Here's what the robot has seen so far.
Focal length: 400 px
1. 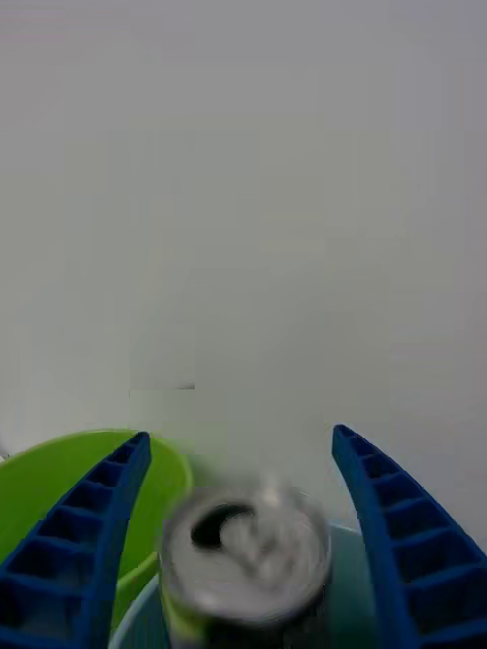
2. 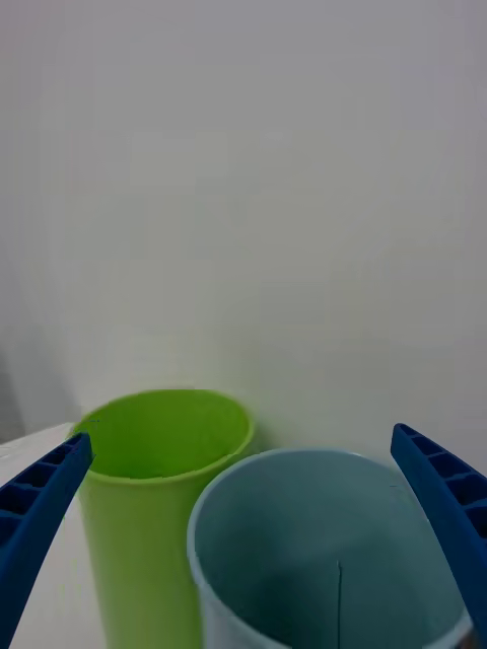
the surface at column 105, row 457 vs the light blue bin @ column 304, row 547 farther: The surface at column 105, row 457.
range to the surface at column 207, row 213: 0.41 metres.
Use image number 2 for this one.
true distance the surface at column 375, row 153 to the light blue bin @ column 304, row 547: 0.31 metres.
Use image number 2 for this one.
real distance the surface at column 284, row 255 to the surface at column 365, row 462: 0.18 metres.
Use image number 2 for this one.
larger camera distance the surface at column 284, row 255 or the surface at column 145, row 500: The surface at column 284, row 255.
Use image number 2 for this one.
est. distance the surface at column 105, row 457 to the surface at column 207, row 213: 0.27 metres.
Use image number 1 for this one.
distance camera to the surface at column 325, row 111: 0.18 metres.
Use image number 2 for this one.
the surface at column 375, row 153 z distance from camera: 0.27 metres.
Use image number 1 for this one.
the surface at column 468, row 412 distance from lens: 0.18 metres.
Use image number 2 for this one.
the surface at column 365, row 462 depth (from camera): 0.30 metres.
